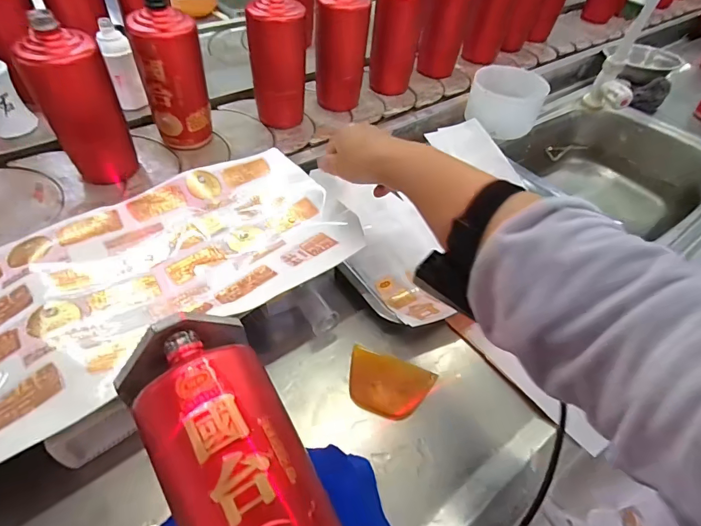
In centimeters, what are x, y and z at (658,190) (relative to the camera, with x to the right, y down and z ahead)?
(65.0, -15.4, 86.2)

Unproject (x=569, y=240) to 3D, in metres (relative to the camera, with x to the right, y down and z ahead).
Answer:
(0.132, -0.014, 0.246)

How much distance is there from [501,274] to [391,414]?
7.26 inches

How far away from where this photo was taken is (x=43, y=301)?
0.368m

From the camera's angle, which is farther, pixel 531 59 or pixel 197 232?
pixel 531 59

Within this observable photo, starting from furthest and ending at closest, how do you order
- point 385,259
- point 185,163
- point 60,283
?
point 185,163
point 385,259
point 60,283

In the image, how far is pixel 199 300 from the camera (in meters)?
0.390

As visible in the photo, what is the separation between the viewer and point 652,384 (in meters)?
0.196

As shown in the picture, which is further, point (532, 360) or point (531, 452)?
point (531, 452)

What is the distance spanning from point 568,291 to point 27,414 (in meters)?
0.392

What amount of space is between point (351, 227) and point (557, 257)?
241 mm

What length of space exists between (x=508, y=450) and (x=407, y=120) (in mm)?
535

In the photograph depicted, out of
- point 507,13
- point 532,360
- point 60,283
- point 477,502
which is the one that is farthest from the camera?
point 507,13

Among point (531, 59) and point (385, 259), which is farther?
point (531, 59)

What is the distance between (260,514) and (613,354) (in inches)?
8.15

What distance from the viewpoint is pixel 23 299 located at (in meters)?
0.371

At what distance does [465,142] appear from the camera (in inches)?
26.56

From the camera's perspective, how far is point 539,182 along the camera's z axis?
0.626 m

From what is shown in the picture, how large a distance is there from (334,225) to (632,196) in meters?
0.683

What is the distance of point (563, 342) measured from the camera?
0.807 feet

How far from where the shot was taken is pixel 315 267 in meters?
0.412

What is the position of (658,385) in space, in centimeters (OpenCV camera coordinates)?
(14.4, 5.7, 19.2)

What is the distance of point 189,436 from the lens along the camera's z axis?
0.747 feet
